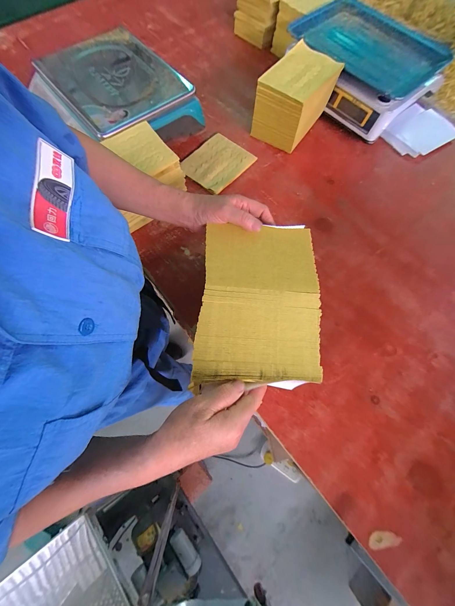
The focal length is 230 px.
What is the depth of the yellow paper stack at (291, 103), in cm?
54.7
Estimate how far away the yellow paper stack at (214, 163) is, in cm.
54.7
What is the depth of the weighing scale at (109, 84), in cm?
52.7
